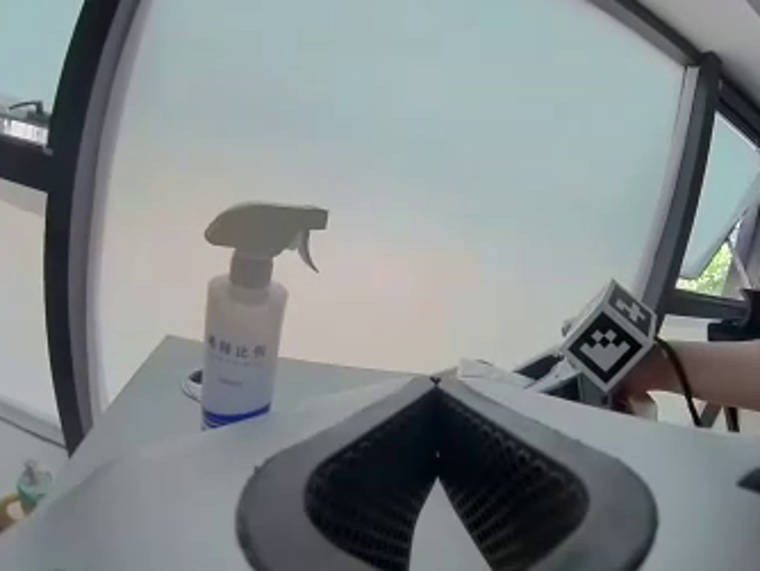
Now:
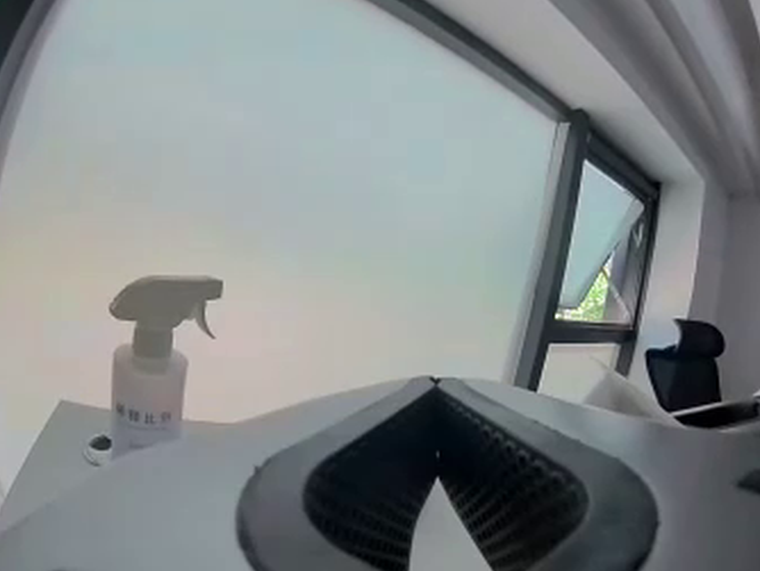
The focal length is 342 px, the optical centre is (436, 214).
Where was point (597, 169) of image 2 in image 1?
[728, 123]
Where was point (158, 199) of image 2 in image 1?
[271, 147]
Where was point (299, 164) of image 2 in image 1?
[410, 111]
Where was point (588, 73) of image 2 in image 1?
[721, 13]
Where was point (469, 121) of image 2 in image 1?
[588, 65]
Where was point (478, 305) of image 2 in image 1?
[593, 267]
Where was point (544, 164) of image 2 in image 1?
[671, 114]
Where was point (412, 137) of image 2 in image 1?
[527, 82]
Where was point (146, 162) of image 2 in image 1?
[259, 113]
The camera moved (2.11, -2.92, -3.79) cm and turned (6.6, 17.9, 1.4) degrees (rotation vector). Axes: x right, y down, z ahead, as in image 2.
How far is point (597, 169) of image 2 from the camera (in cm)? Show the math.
In image 1: (728, 123)
Lens distortion: too large to triangulate
Depth by eye ≈ 155.1 cm
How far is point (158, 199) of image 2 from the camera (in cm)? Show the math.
In image 1: (271, 147)
Lens distortion: too large to triangulate
Depth by eye ≈ 61.9 cm
